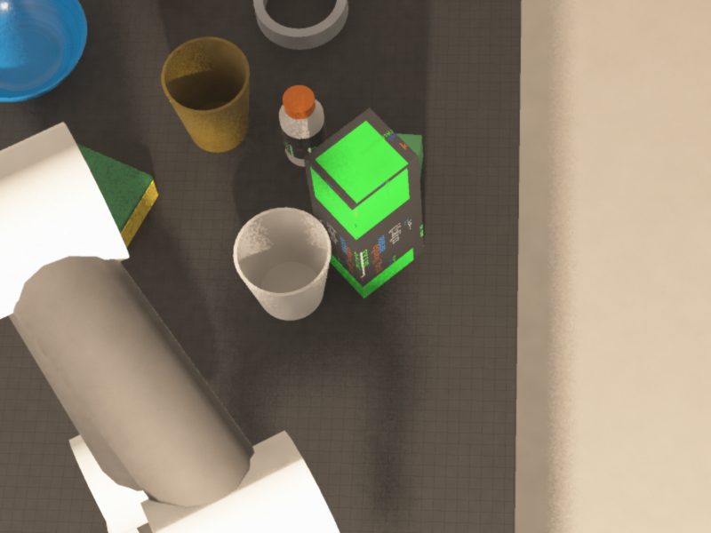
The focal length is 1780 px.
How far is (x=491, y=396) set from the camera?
64.46 inches

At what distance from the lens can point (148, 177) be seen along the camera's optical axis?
5.612 ft

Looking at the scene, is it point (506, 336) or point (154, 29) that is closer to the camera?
point (506, 336)

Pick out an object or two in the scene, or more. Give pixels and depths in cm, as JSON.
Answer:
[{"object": "bottle", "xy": [301, 123], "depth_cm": 168.1}]

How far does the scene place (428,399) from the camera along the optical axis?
164.0 cm

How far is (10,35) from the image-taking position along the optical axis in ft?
6.004

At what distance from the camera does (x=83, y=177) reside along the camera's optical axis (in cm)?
100.6

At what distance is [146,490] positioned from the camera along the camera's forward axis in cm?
104.0

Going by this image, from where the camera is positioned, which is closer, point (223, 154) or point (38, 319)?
point (38, 319)

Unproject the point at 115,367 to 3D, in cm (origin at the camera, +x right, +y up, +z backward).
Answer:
(-13.7, -5.8, -101.5)

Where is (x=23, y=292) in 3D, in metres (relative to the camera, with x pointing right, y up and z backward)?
(-0.190, -0.015, -1.017)

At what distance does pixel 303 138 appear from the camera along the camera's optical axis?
5.568 feet

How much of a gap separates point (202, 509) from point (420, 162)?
0.759 m

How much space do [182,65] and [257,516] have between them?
78.6cm

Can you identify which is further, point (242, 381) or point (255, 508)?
point (242, 381)

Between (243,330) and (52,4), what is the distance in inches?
16.17

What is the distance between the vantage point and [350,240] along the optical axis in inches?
62.46

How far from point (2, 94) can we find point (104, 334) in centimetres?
83.0
